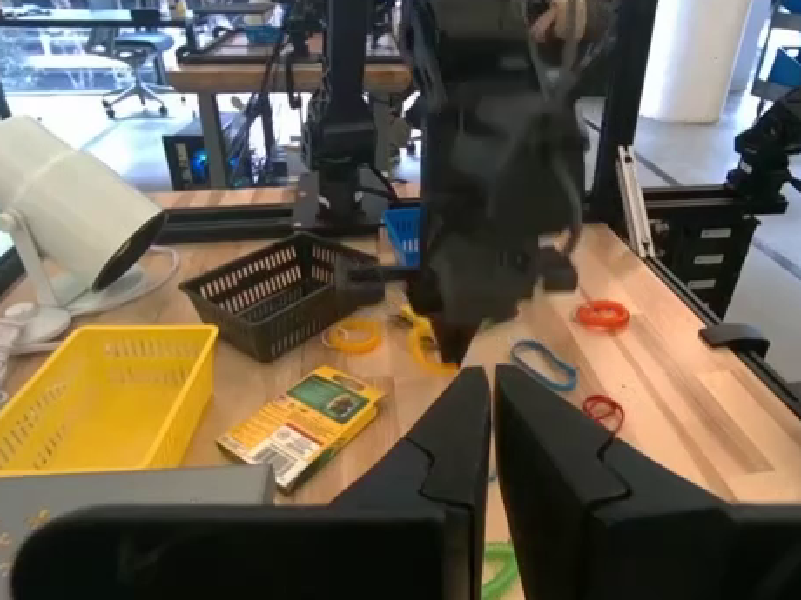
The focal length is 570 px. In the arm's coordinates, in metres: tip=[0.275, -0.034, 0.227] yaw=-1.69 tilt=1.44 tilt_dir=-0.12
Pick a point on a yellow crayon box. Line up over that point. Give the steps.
Yellow crayon box: at (291, 437)
Spot straight below the gripper: below the image
Error right in the image: about -0.122 m
Error up in the image: about 0.227 m
Image right, in the arm's axes = (cos(yaw), sin(yaw)) = (cos(-1.69), sin(-1.69)) = (-0.119, -0.993)
Image up, in the arm's axes = (-sin(yaw), cos(yaw)) = (0.993, -0.119)
Move = error right * image right + error up * image up = -0.122 * (-0.119, -0.993) + 0.227 * (0.993, -0.119) = (0.240, 0.094) m
New position = tip + move = (0.275, -0.034) + (0.240, 0.094) = (0.515, 0.060) m
Length of the move = sqrt(0.240^2 + 0.094^2) = 0.258 m
Lined up before the move (within 0.02 m)? 0.258 >= 0.02, so no
